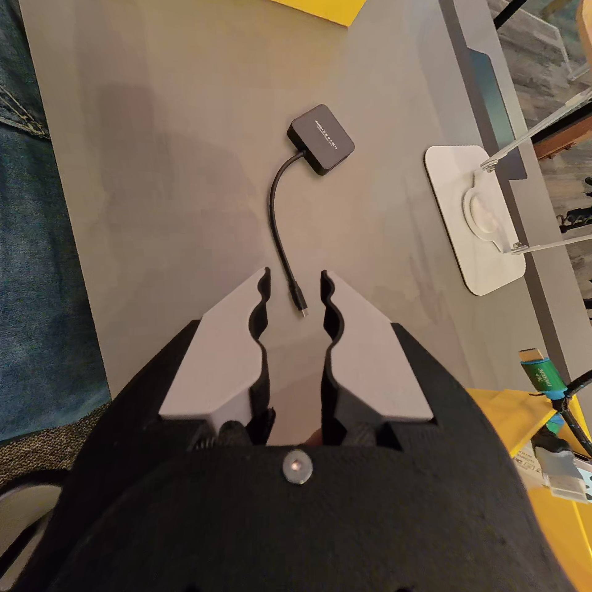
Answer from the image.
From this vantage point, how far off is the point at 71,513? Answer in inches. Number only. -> 1.8
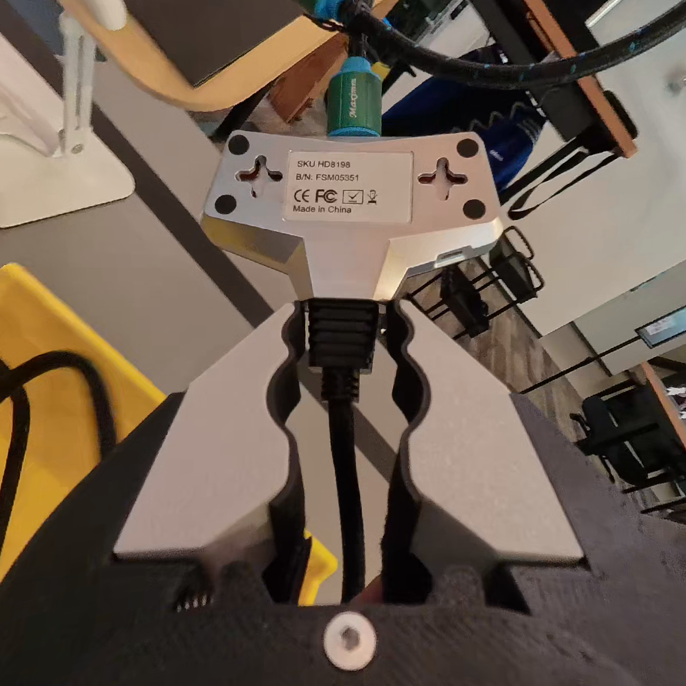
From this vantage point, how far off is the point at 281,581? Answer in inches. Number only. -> 4.2
